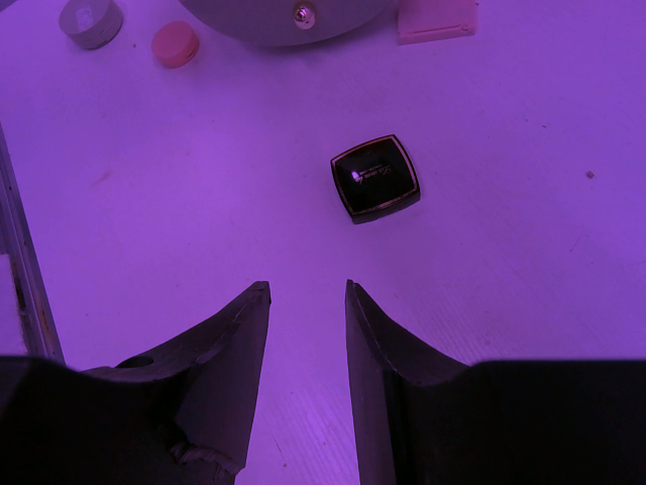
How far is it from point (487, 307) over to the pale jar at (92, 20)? 0.568 m.
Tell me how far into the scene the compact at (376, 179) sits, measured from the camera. 0.336 m.
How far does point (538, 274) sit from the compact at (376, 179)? 0.147 m.
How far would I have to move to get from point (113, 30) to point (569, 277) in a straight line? 0.593 m.
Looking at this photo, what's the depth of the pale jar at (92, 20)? 0.494 m.
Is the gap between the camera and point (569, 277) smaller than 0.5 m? Yes.
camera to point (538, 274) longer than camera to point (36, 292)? No.
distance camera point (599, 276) 0.288 m.
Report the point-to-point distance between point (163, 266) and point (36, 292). 0.157 m.
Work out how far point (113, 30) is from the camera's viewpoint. 0.511 m.
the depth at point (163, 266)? 0.385 m.
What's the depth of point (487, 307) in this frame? 0.301 m.
